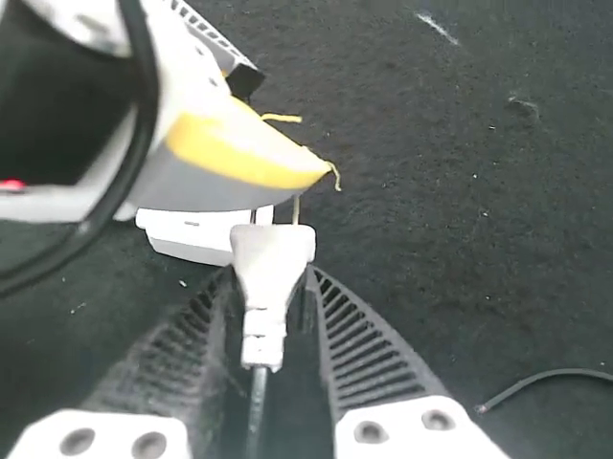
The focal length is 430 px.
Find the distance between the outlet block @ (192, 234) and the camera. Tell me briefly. About 17.7 cm from the camera.
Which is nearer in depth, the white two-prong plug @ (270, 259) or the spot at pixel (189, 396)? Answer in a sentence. The nearer one is the spot at pixel (189, 396).
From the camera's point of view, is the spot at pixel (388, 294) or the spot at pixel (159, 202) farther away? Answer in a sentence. The spot at pixel (388, 294) sits farther back.
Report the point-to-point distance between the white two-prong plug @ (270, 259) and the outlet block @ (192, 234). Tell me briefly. Approximately 6.7 cm.
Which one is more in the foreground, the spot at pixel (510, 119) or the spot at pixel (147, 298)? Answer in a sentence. The spot at pixel (147, 298) is nearer the lens.
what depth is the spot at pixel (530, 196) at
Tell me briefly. Maybe 23.3 cm.
